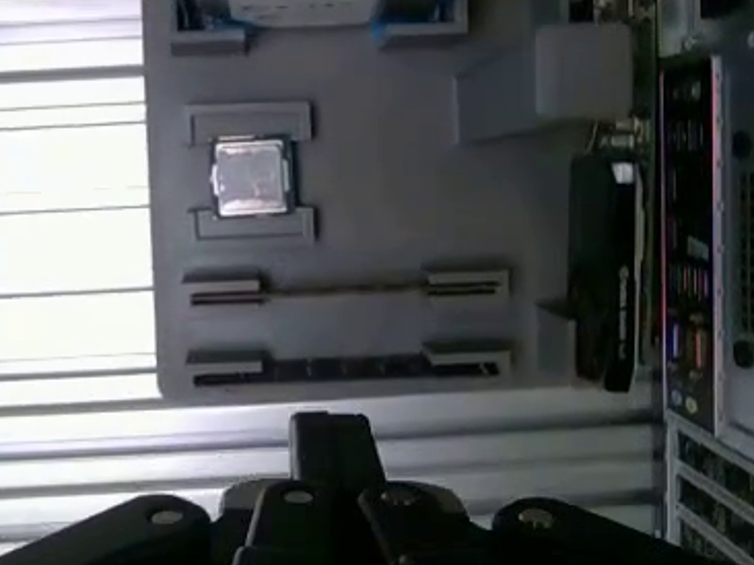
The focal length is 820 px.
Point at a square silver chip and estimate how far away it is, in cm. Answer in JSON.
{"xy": [252, 165], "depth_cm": 36.2}
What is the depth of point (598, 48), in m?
0.239
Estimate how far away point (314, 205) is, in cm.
37.3
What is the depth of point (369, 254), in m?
0.375
